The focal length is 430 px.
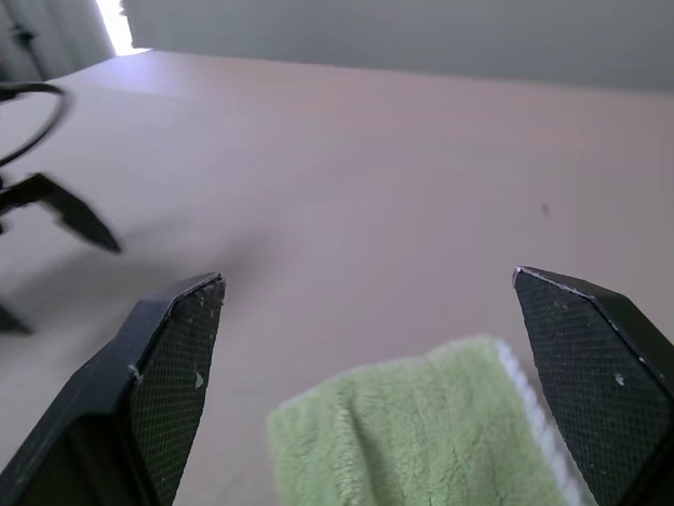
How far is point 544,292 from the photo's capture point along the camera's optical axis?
3.56 inches

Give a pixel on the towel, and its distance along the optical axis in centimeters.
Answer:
(420, 443), 18.5 centimeters

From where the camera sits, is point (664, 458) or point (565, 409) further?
point (565, 409)

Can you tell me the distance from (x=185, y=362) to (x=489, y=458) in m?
0.151

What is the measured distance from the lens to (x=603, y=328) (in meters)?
0.071

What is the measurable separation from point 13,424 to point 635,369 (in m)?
0.298

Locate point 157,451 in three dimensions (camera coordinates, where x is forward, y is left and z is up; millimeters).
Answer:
(65, 28, -31)

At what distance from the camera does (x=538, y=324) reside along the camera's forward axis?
0.307ft

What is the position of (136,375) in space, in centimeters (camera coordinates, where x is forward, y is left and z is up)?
(6.0, 2.9, -1.8)

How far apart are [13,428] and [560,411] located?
0.281m

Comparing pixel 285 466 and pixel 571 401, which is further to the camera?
pixel 285 466

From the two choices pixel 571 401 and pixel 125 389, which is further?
pixel 571 401

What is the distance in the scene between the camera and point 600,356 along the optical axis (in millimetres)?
71

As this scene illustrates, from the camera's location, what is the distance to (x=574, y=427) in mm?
79

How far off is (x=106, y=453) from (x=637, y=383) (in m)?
0.077

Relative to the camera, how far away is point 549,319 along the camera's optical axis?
88mm

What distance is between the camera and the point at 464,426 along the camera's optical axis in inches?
7.45

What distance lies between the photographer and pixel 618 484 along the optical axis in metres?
0.067
